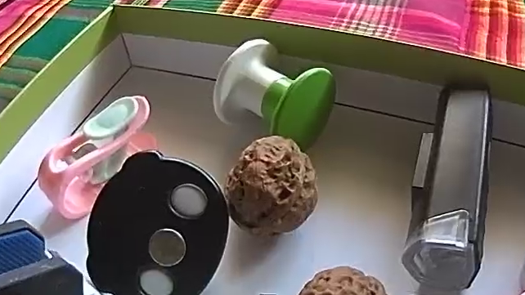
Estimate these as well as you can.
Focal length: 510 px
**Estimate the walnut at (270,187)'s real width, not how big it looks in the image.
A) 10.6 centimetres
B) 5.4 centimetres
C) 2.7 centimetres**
C

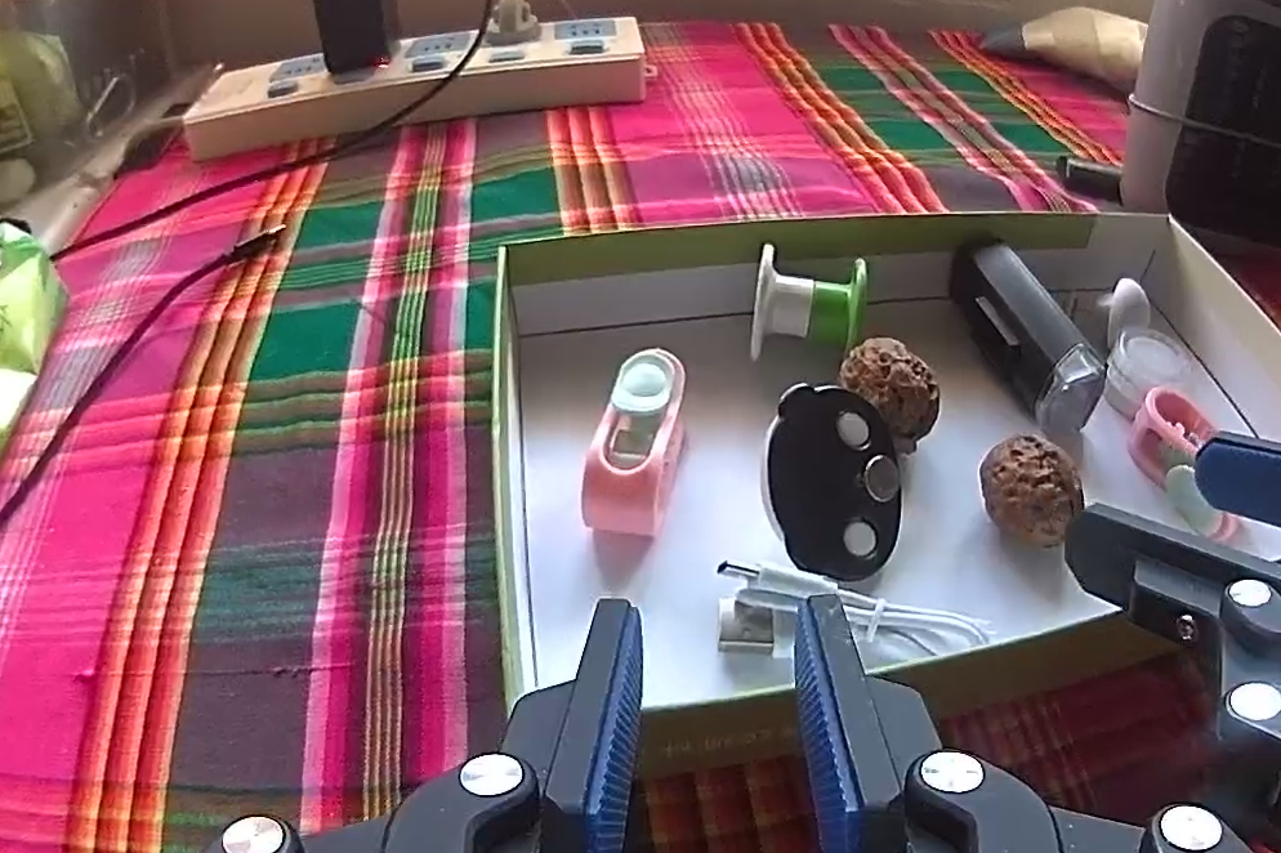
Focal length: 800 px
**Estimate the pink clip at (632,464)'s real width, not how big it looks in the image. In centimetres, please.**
2.1 centimetres.

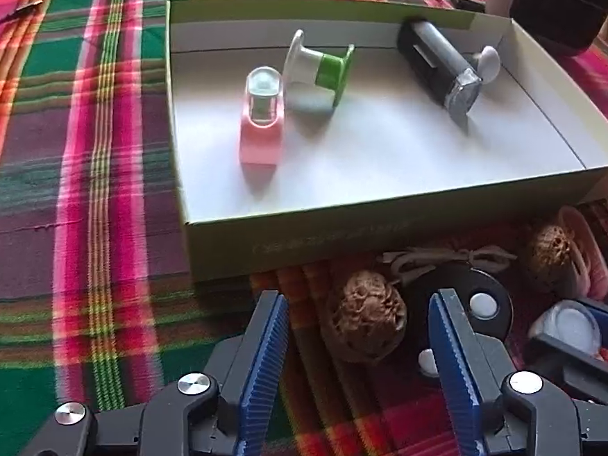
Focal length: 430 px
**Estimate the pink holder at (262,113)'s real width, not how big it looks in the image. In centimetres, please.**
1.7 centimetres.

